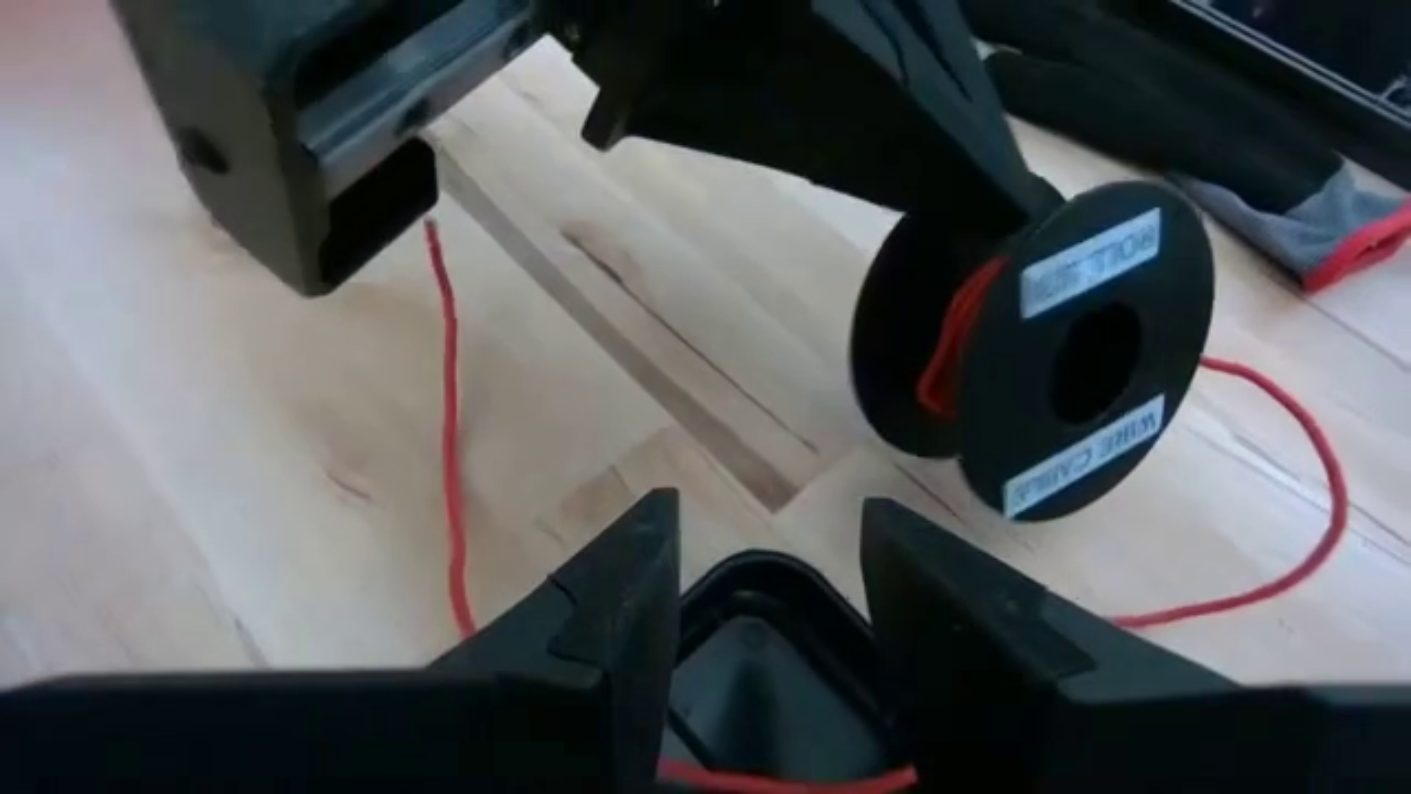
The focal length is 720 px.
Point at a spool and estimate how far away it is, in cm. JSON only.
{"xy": [1085, 340], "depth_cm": 14.0}
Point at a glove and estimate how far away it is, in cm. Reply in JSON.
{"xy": [1090, 78], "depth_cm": 28.0}
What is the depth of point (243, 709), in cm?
3.5
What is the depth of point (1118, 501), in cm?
17.8
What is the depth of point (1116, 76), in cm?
28.7
